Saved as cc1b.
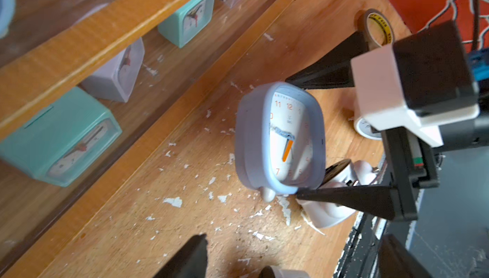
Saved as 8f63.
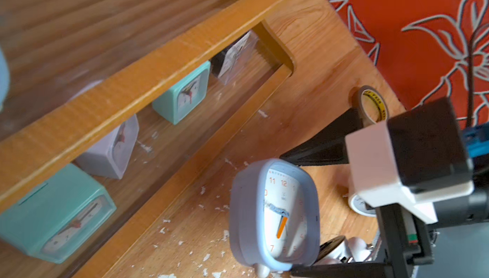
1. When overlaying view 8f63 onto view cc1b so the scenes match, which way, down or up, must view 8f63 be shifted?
Up.
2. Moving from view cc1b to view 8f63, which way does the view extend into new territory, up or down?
Up.
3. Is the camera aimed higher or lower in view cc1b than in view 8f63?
Lower.
